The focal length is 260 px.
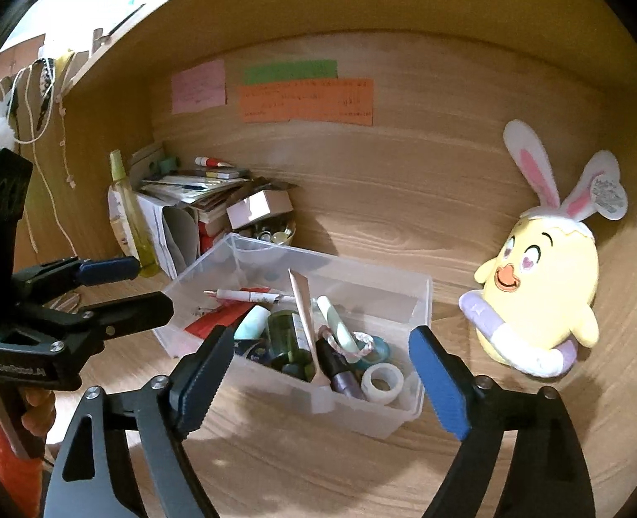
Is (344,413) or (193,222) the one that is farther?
(193,222)

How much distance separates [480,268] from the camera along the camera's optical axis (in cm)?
31.5

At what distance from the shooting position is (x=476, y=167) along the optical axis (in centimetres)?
26.2

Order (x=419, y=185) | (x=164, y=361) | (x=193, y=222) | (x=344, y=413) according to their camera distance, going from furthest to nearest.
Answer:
(x=193, y=222), (x=419, y=185), (x=164, y=361), (x=344, y=413)

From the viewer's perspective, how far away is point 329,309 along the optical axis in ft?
0.966

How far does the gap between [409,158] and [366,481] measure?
35.2 cm

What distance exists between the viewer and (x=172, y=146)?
1.427 ft

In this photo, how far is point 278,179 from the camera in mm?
389

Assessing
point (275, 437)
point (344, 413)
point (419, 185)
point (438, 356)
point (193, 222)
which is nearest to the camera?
point (438, 356)

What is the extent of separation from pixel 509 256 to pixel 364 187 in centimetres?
21.0

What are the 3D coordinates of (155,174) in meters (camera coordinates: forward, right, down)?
(0.413, -0.321, -0.166)

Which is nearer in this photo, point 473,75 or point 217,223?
point 473,75

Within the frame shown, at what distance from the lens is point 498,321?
0.192 meters

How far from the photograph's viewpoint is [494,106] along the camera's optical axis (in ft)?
0.690

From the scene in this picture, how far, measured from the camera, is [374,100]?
0.895ft

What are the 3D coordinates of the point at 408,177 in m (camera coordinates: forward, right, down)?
(0.309, 0.117, -0.107)

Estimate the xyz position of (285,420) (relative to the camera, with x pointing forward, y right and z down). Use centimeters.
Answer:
(20.2, -3.1, 14.9)

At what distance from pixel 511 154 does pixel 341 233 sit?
274 mm

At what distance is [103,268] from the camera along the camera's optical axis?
15.1 centimetres

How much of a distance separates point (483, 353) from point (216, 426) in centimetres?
30.5

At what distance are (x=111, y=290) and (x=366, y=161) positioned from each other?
46.4 centimetres

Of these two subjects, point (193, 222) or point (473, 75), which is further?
point (193, 222)

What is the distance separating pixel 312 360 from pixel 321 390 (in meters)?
0.070
